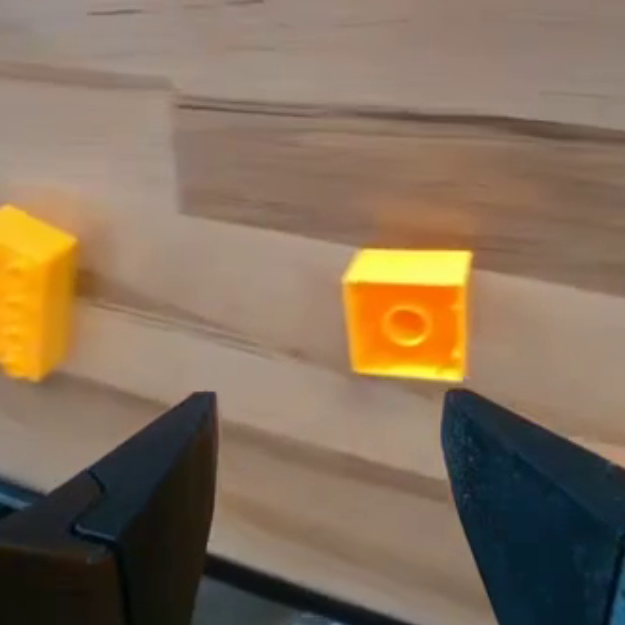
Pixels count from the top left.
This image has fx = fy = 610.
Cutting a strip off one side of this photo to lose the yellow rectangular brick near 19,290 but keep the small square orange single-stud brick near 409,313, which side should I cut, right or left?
left
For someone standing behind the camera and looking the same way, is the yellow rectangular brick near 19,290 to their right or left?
left
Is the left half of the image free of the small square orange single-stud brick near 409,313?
yes
